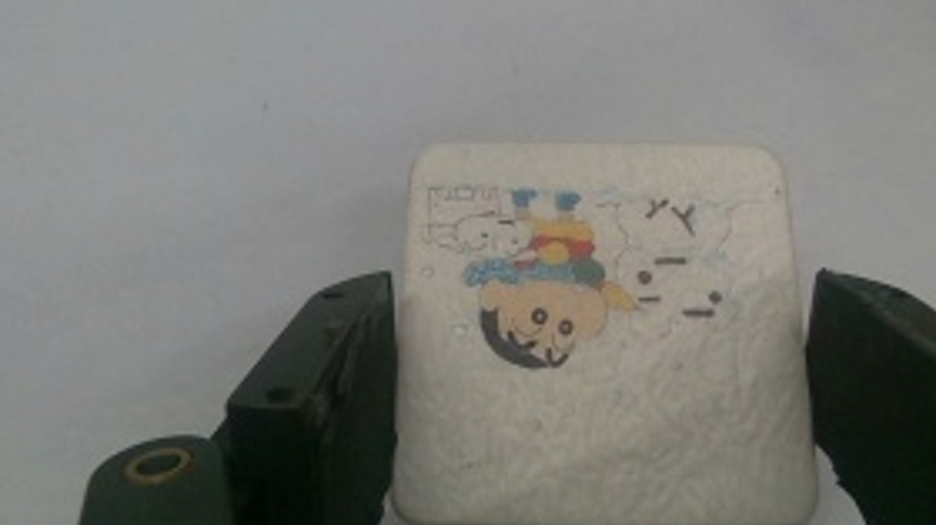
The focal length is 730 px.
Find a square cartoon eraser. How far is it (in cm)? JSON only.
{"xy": [603, 389], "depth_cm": 8.9}
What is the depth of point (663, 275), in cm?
9.3
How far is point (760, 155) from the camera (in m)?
0.10
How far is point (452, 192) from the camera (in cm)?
9.8
